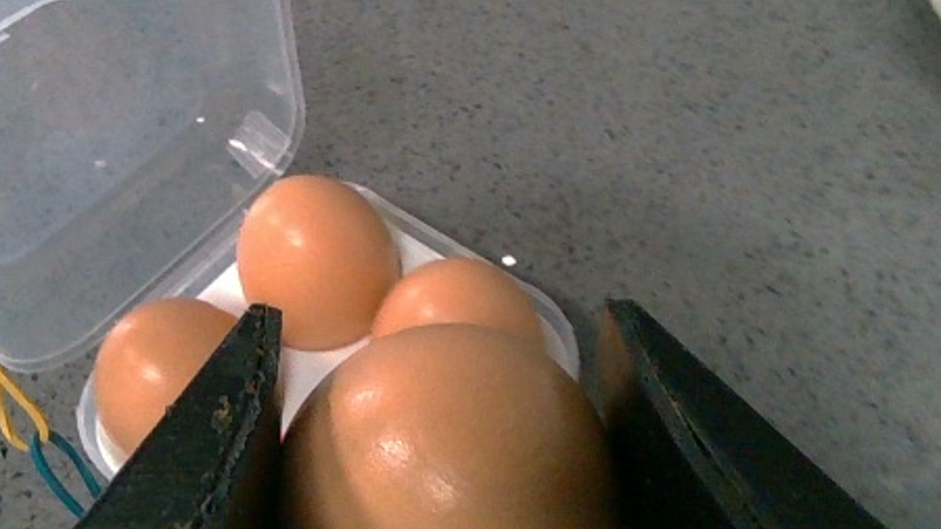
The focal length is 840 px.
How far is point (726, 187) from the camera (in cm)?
24.8
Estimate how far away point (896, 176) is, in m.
0.240
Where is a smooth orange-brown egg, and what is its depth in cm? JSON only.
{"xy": [450, 488], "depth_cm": 7.7}
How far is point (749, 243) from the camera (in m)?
0.234
